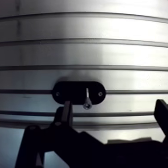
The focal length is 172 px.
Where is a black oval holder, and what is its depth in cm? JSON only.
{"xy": [67, 91], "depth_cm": 32.5}
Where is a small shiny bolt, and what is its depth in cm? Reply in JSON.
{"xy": [87, 98], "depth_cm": 30.0}
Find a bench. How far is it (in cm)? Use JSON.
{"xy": [119, 53], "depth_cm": 31.9}
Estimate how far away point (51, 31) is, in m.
0.30
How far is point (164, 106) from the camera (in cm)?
14.6
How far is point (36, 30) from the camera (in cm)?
30.3
